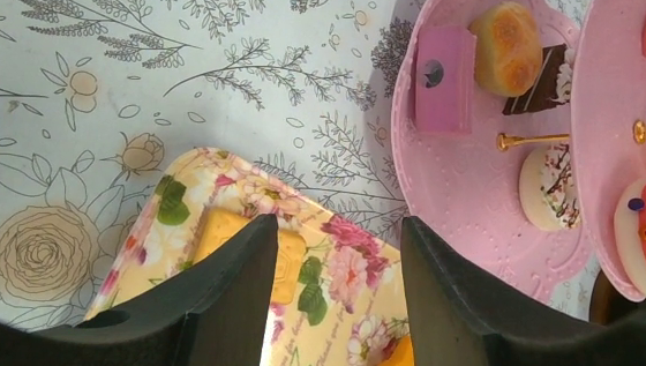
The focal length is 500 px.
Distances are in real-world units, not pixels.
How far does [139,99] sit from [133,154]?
25mm

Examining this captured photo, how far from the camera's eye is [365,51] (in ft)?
0.989

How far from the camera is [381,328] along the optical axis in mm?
303

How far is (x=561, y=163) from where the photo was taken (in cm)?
36.6

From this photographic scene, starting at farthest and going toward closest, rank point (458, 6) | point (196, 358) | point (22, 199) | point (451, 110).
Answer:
point (458, 6)
point (451, 110)
point (22, 199)
point (196, 358)

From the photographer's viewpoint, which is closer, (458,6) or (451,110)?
(451,110)

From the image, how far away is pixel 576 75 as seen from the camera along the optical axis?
23.2 centimetres

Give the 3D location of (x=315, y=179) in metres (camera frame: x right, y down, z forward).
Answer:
(-0.004, -0.002, 0.280)

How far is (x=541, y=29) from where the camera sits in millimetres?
395

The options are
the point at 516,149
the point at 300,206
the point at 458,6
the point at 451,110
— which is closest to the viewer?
the point at 300,206

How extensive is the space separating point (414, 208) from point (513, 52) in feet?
0.429

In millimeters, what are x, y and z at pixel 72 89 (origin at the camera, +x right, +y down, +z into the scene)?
(-105, -39, 210)

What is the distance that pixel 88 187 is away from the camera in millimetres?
214

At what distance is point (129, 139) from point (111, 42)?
0.141 feet

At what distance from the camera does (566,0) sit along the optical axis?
1.453ft

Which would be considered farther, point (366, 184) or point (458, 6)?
point (458, 6)

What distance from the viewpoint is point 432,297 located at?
9.5 cm

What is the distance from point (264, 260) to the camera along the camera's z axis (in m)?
0.130

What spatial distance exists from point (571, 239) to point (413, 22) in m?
0.233

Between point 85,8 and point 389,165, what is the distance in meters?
0.186

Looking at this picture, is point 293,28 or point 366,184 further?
point 366,184

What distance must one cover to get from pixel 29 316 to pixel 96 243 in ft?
0.119

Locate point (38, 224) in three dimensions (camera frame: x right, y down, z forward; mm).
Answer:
(-114, 16, 204)
